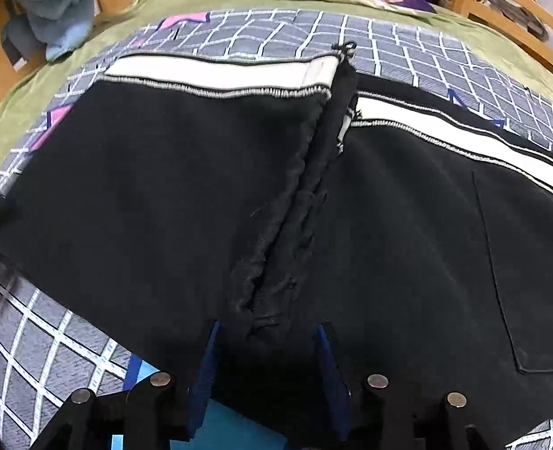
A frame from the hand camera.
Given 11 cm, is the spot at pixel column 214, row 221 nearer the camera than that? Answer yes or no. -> No
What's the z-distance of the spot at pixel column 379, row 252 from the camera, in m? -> 0.137 m
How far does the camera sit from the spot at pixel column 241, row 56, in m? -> 0.263 m
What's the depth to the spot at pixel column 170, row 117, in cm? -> 18.5 cm
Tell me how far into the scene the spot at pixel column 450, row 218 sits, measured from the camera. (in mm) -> 143 mm
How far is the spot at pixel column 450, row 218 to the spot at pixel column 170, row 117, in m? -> 0.203 m
